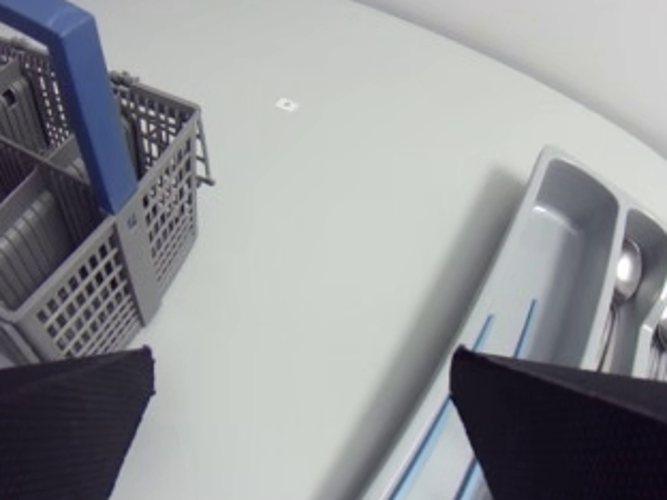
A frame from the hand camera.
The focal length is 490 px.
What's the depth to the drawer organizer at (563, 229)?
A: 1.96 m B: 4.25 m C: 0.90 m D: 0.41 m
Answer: D: 0.41 m
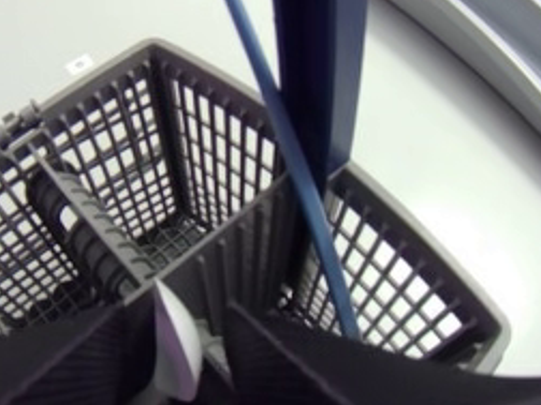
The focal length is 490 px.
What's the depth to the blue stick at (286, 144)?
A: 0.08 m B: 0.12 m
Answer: B: 0.12 m
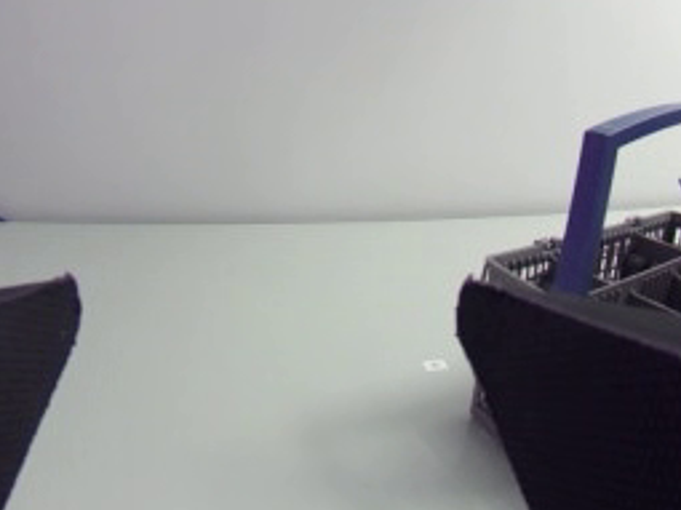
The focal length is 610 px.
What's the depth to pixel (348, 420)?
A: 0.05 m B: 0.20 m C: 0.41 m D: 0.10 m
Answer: C: 0.41 m
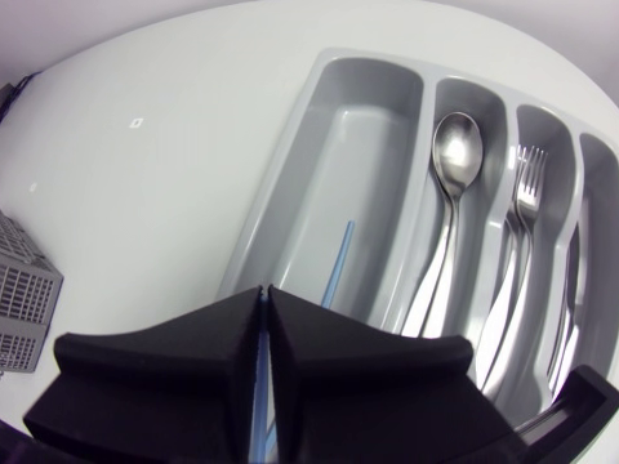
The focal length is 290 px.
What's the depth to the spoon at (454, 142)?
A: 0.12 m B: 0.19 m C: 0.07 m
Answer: B: 0.19 m
